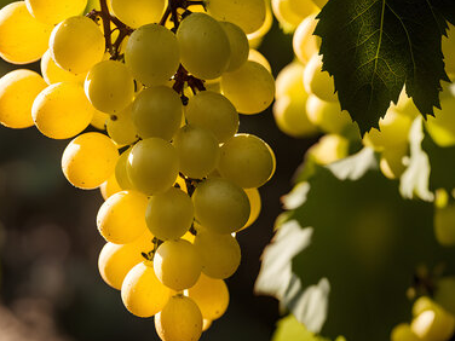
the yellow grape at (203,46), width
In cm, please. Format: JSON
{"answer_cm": 1.5}
